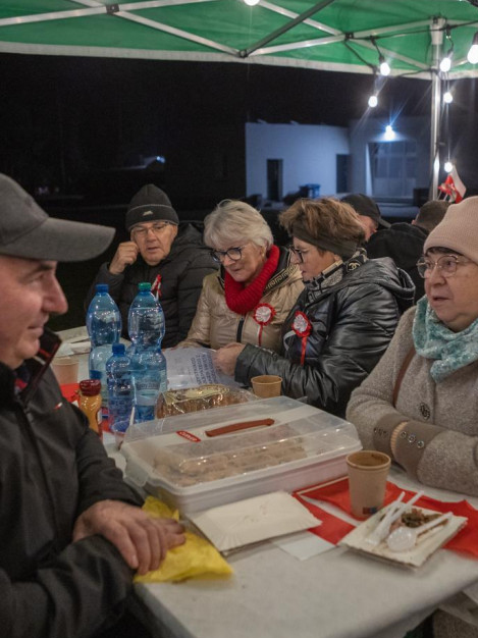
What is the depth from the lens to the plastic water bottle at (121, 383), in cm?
248.8
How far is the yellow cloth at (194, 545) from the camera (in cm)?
140.3
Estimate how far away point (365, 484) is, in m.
1.621
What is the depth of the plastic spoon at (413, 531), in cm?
147.3
